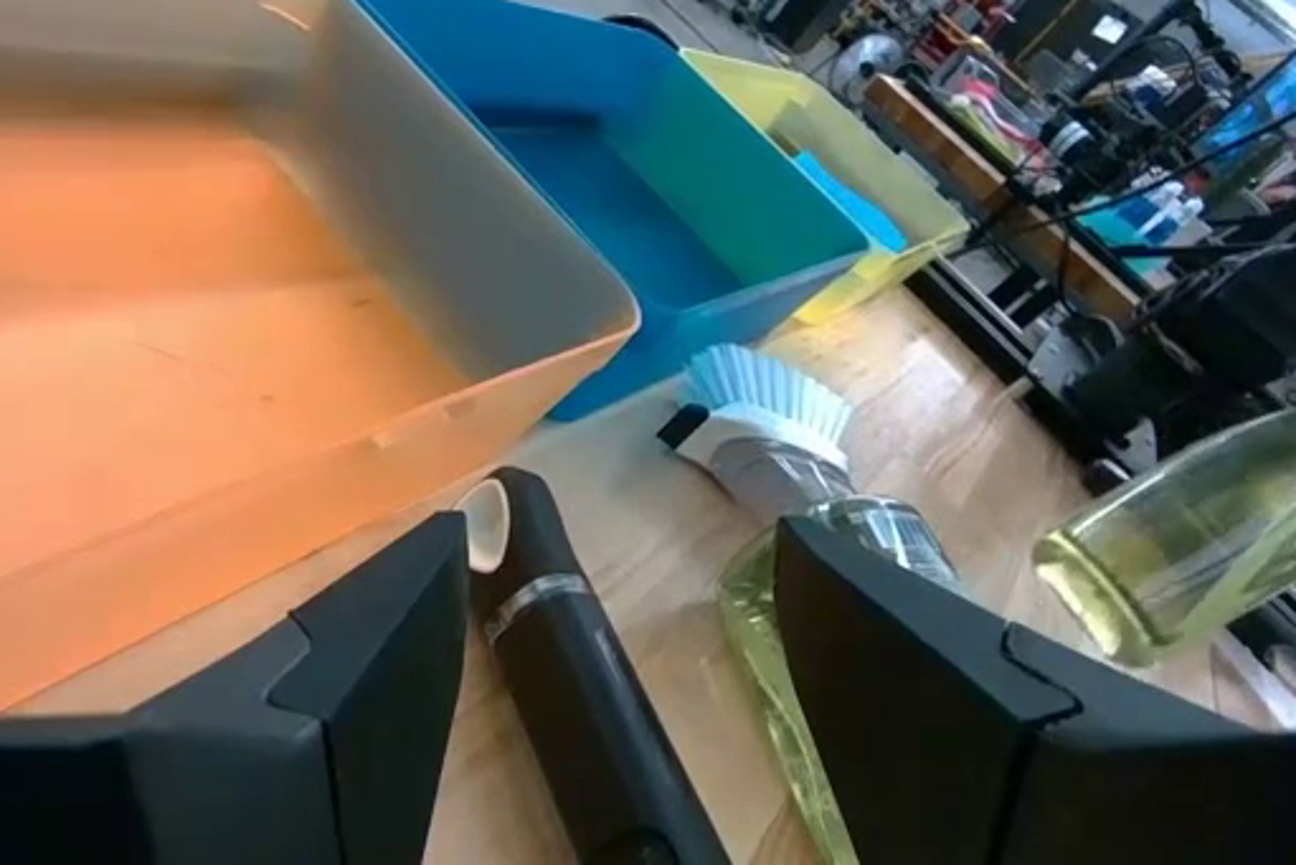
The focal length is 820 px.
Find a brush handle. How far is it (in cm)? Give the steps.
Pixel: (561, 650)
Endpoints: (519, 712), (628, 659)
Size in pixels = √((628 - 519)² + (712 - 659)²) = 121 px
Real size ≈ 3.1 cm
Distance = focal length · real size / size in pixels = 820 · 3.1 / 121 = 21.0 cm
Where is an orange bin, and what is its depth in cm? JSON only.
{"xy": [77, 333], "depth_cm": 22.2}
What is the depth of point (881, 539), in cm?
25.0
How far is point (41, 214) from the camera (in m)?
0.242
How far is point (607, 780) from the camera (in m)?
0.188
